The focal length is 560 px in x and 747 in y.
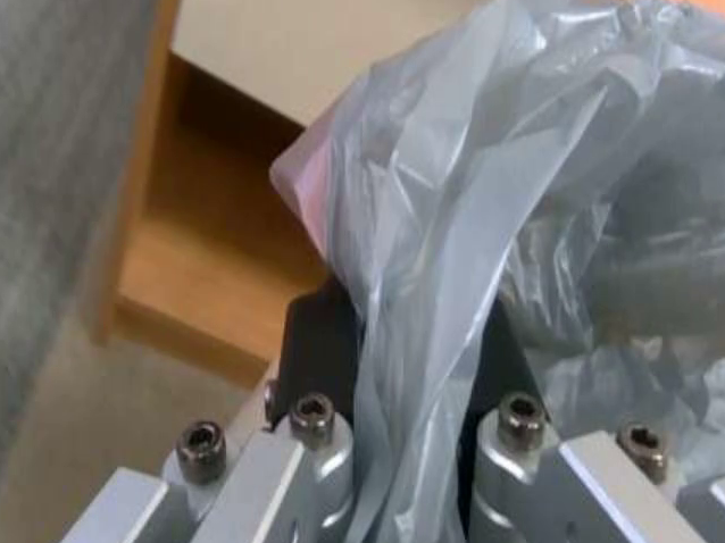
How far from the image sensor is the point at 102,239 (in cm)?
56.8

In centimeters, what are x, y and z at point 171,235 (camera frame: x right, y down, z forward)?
(-18.5, -2.6, 52.7)

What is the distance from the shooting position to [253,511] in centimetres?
7.6

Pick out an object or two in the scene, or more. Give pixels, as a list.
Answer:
- garbage bag (608,185)

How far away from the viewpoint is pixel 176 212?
0.54m

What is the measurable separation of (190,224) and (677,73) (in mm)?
487

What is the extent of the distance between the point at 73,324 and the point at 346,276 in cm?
47.7

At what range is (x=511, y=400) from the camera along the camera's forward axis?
0.10m

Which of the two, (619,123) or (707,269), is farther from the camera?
(707,269)

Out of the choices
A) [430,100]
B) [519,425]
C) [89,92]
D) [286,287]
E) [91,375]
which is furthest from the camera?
[89,92]

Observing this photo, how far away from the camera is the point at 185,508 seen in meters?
0.09

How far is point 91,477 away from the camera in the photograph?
45.9 centimetres

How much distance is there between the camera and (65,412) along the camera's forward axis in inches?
18.59

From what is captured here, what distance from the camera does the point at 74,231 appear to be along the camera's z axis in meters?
0.56

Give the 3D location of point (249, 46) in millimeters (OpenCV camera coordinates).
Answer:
(-69, -104, 336)

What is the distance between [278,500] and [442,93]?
68 mm

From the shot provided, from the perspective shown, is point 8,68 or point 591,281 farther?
point 8,68

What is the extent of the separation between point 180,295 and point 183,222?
0.07m
